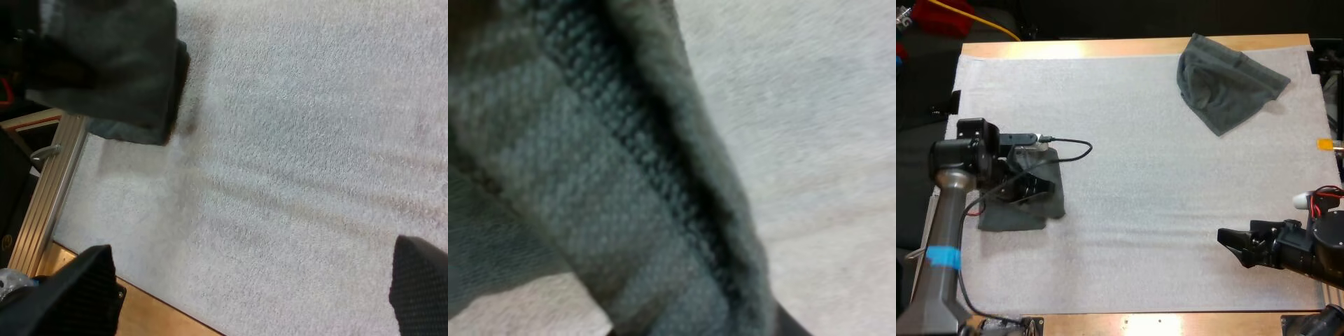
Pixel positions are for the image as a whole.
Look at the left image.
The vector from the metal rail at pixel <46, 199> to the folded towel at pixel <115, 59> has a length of thirty-six centimetres.
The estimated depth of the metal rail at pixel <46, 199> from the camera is seventy centimetres.
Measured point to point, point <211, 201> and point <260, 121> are eleven centimetres apart.
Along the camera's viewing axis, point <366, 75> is forty-two centimetres out.
